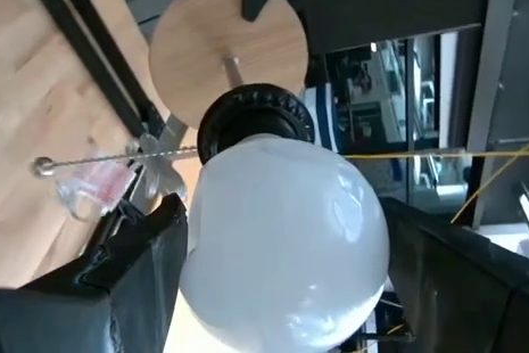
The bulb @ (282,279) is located 0.02 m from the end effector's fingertips.
